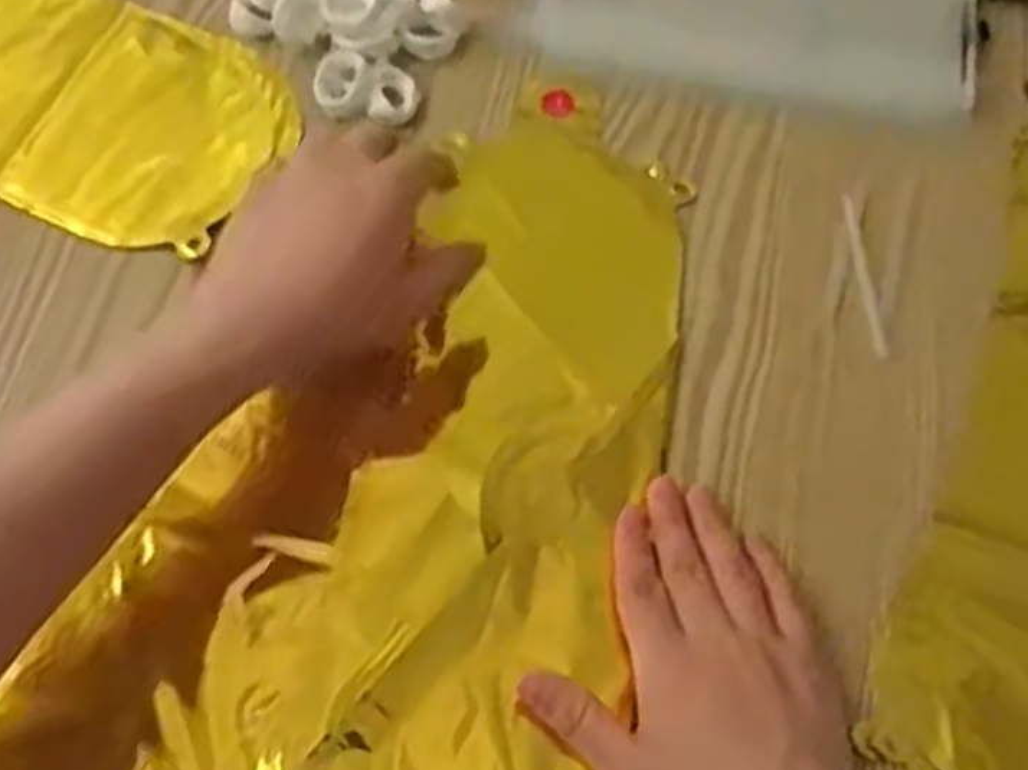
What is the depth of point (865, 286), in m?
0.478
